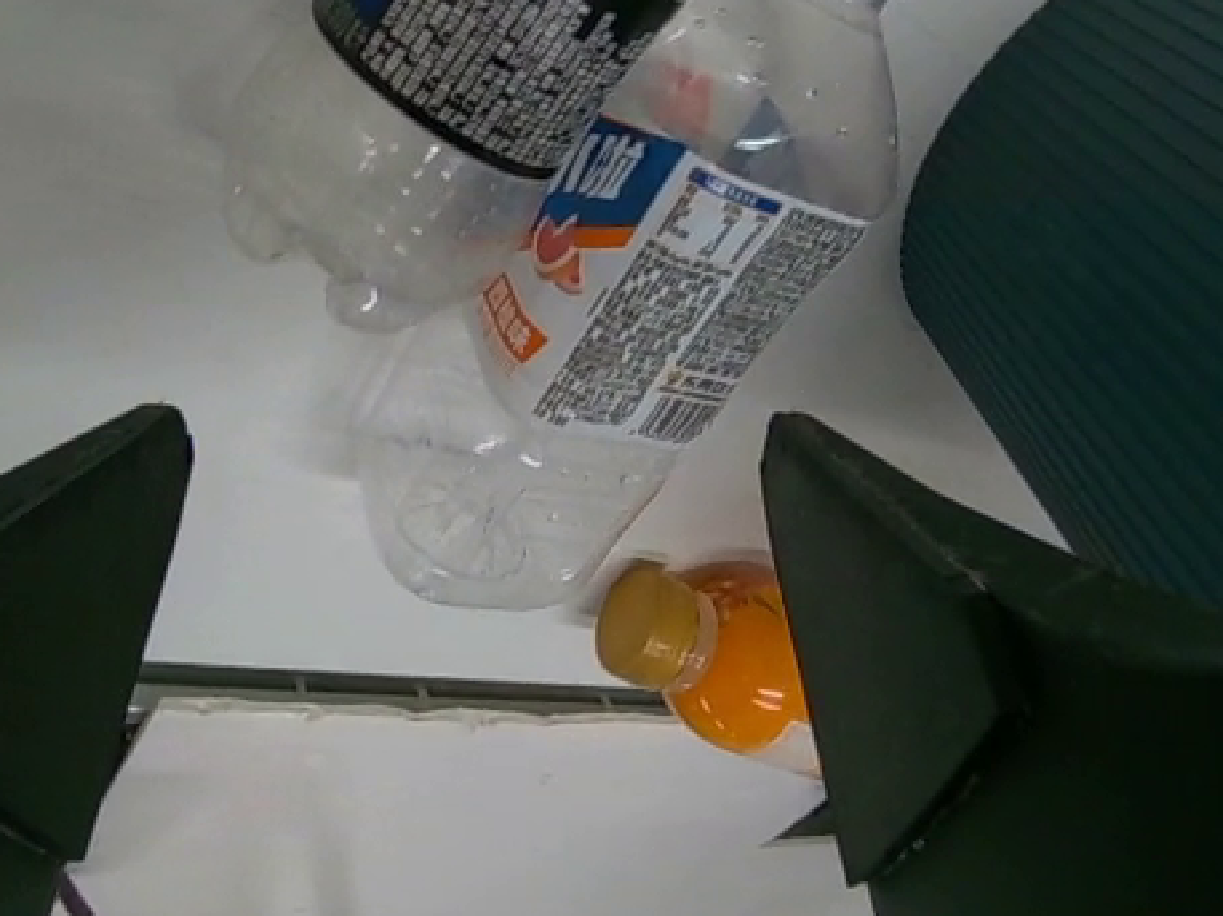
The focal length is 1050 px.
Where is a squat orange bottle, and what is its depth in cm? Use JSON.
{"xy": [695, 636], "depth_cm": 37.1}
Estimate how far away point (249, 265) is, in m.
0.26
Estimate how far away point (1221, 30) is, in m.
0.23
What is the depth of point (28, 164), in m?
0.23
